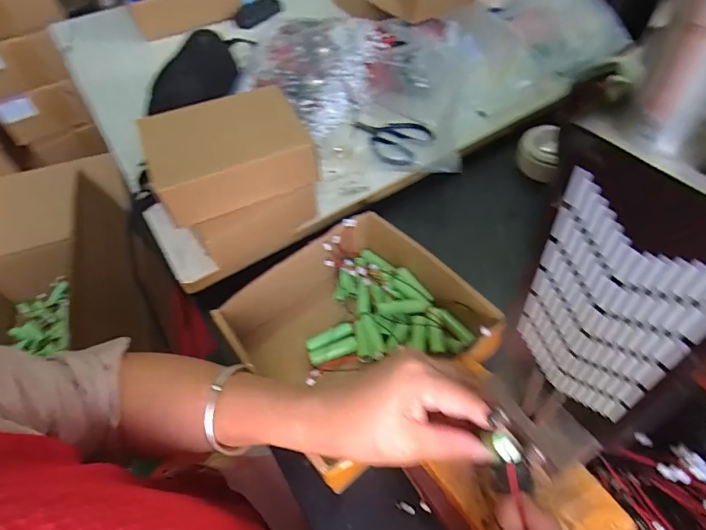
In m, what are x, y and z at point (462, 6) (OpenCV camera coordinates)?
(0.200, -0.467, 0.772)

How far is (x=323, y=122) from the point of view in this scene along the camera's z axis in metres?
0.614

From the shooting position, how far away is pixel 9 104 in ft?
4.810

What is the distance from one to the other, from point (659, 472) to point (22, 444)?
406mm

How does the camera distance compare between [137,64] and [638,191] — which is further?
[137,64]

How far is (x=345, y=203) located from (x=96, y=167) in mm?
527

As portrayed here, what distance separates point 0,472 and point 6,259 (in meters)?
0.782

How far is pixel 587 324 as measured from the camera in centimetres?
15.1

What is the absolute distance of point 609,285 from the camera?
0.133 metres

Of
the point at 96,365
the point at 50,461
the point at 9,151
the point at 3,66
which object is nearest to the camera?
the point at 50,461

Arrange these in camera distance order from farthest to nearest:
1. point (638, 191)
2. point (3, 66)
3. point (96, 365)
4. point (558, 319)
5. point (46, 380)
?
point (3, 66), point (96, 365), point (46, 380), point (558, 319), point (638, 191)

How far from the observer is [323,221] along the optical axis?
53.8cm

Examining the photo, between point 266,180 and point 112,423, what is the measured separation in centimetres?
25.8

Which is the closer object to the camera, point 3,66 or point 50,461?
point 50,461

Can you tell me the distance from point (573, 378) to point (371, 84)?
1.885 ft

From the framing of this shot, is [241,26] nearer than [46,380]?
No

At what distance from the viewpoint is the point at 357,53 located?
0.662 meters

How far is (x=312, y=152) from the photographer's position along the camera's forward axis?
1.523 feet

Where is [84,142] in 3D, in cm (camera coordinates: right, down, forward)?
(-93.8, -43.0, 160.6)

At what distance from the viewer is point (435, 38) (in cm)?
66.7

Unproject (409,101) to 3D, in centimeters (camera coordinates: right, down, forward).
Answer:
(8.8, -25.1, 66.4)

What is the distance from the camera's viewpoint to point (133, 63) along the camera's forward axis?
35.19 inches

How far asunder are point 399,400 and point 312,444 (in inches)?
2.55
